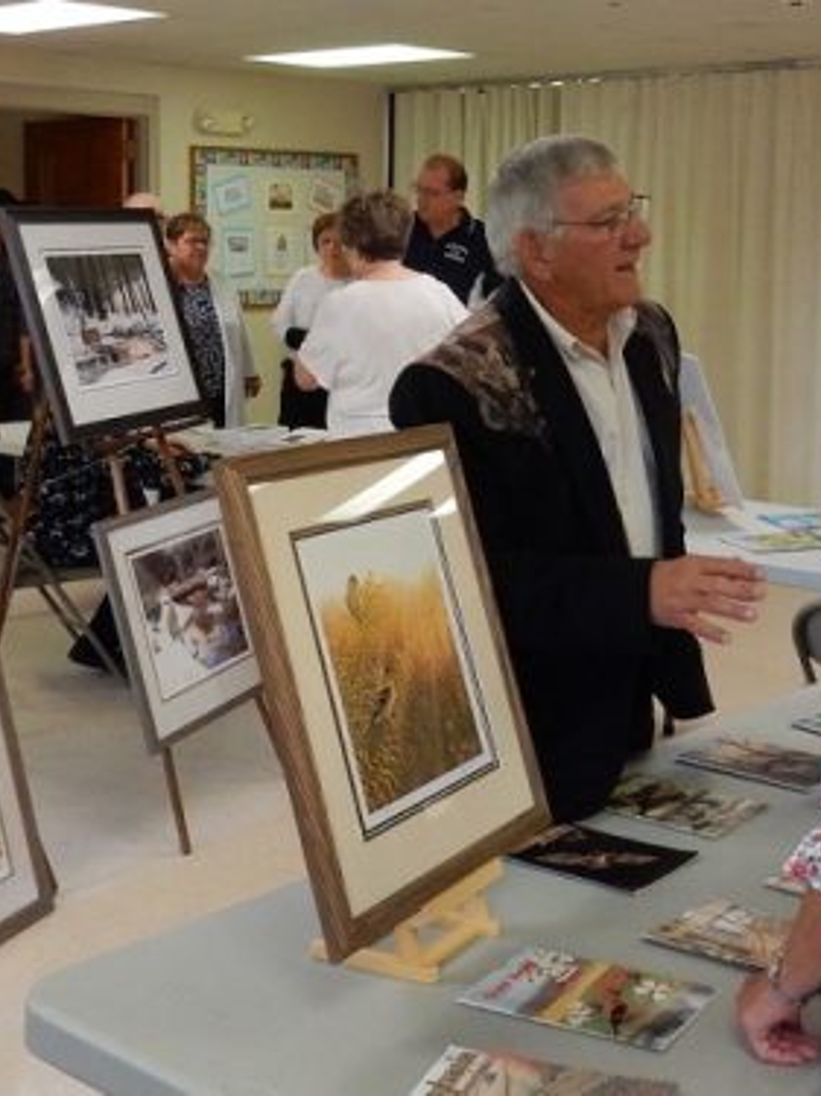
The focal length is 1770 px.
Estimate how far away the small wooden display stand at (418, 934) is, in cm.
154.5
